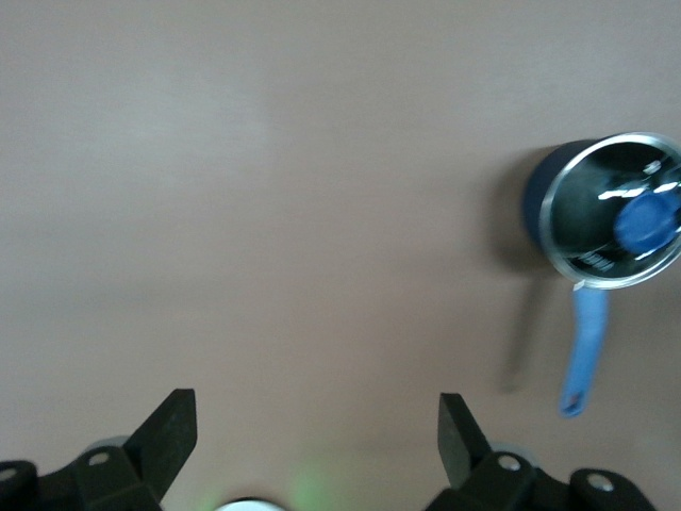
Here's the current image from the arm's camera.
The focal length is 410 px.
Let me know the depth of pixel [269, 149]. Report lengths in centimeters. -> Roughly 53 cm.
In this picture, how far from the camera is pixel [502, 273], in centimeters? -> Roughly 57 cm.
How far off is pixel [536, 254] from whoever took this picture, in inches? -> Roughly 22 in.
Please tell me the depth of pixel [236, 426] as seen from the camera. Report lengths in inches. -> Roughly 25 in.
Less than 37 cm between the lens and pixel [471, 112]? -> No.
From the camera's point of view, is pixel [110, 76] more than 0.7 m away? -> No.
